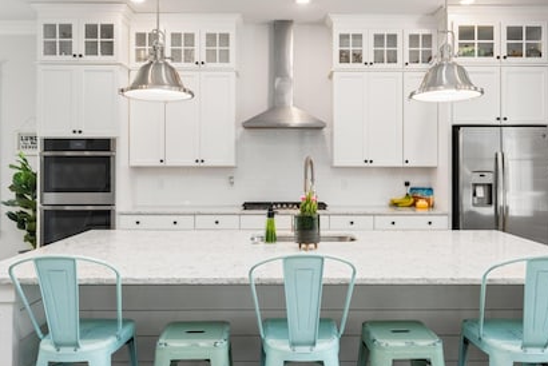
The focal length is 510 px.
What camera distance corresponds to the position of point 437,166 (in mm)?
5065

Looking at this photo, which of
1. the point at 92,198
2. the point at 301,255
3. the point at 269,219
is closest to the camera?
the point at 301,255

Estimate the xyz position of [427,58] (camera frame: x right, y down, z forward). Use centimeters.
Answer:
(154, -125, 515)

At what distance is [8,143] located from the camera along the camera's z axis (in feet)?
18.4

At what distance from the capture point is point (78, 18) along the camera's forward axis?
4.90 metres

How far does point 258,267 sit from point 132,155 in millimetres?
3385

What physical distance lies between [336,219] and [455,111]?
1.56 meters

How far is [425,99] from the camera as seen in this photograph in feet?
9.58

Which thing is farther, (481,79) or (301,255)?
(481,79)

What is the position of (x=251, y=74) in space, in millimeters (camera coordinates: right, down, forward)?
(-237, -1167, 5505)

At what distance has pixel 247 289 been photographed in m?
2.36

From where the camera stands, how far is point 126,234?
3.22 metres

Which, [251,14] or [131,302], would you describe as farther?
[251,14]

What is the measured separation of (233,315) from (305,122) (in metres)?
2.98

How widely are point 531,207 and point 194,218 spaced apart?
315 cm

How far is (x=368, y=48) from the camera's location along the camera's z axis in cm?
514

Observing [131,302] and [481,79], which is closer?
[131,302]

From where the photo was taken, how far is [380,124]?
511 centimetres

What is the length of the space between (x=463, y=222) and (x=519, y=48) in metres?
1.79

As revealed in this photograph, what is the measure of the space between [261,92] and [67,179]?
7.08 feet

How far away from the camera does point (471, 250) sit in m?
2.57

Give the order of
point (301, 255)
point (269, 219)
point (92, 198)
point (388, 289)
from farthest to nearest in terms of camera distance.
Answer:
1. point (92, 198)
2. point (269, 219)
3. point (388, 289)
4. point (301, 255)

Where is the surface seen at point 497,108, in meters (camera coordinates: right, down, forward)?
(2.15, -0.71, 4.91)
